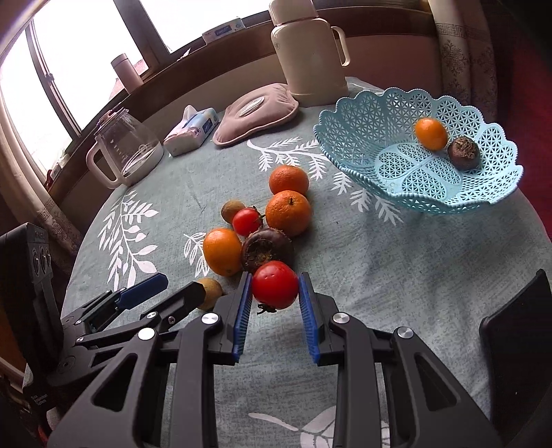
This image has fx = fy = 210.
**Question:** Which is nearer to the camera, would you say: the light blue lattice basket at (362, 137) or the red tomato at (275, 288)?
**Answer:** red tomato

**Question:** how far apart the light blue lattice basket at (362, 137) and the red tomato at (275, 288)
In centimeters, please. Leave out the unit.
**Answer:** 20.8

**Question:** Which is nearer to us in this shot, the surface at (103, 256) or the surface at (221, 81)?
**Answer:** surface at (103, 256)

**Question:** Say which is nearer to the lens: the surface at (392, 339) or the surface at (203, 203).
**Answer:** surface at (392, 339)

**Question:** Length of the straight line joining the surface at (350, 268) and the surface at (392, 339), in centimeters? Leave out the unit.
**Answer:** 9.1

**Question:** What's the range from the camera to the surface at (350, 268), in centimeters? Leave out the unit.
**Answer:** 15.2

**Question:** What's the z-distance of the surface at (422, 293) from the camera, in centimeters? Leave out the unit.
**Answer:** 11.5

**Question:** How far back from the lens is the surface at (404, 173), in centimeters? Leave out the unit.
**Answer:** 18.3

